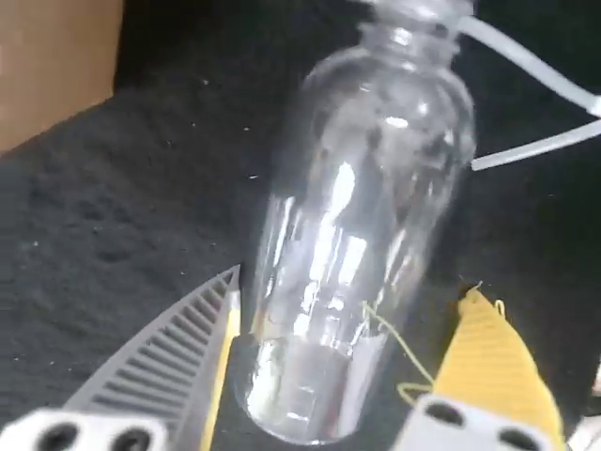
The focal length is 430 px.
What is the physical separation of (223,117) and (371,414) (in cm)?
12.3

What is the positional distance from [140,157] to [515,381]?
117 millimetres

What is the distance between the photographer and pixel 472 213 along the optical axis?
0.131 metres

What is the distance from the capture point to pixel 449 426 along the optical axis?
0.072 meters

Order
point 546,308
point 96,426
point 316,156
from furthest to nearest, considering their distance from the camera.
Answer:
point 546,308 > point 316,156 > point 96,426

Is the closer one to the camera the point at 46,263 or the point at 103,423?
the point at 103,423

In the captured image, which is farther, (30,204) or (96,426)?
(30,204)

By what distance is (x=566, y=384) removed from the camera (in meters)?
0.150

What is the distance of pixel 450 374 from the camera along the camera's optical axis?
0.292ft

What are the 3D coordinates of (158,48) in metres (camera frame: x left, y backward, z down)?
(0.037, -0.122, -0.049)

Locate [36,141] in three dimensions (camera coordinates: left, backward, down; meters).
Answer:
(0.081, -0.137, -0.025)

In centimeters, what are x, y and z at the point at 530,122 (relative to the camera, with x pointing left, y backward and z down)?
(-6.7, -11.9, -2.7)

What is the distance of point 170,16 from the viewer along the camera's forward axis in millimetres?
118

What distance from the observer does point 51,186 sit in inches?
5.63

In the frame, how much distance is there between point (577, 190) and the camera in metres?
0.125

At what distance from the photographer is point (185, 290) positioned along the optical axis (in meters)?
0.153

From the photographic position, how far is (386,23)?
11.3 cm

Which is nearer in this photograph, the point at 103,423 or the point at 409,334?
the point at 103,423

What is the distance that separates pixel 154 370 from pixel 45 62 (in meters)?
0.067

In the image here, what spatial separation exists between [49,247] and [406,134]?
0.416ft

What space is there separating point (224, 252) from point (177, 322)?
0.145 ft

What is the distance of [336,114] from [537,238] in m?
0.074

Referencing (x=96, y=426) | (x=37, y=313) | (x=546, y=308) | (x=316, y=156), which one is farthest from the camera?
(x=37, y=313)
